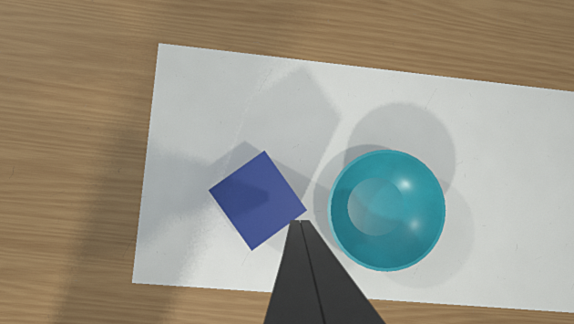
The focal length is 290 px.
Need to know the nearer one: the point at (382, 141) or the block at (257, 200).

The block at (257, 200).

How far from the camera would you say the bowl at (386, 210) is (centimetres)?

29.4 centimetres.

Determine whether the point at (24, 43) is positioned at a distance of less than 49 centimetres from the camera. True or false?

True.

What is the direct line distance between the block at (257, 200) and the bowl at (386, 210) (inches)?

5.4 inches.

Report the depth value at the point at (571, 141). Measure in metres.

0.314 metres.

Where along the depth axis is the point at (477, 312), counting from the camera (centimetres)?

30.2 centimetres.

